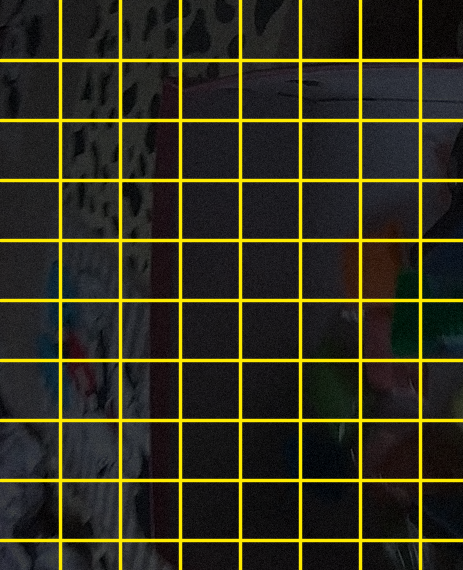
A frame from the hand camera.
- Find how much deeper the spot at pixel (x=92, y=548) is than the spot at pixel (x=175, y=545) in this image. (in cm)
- roughly 34.9 cm
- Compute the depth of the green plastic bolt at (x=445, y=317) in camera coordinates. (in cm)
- roughly 24.7 cm
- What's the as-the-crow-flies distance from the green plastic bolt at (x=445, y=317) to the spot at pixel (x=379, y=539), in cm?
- roughly 16.2 cm
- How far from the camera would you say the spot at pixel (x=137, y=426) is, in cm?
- roughly 56.4 cm
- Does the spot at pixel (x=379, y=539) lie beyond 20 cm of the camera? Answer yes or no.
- yes
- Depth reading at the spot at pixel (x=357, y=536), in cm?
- roughly 34.8 cm
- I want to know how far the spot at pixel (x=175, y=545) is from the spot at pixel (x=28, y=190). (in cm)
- roughly 53.7 cm
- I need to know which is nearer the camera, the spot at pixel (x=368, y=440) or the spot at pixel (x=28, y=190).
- the spot at pixel (x=368, y=440)
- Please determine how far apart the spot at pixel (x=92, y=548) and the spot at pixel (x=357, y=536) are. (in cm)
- roughly 46.7 cm
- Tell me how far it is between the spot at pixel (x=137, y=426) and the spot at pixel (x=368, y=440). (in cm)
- roughly 29.8 cm
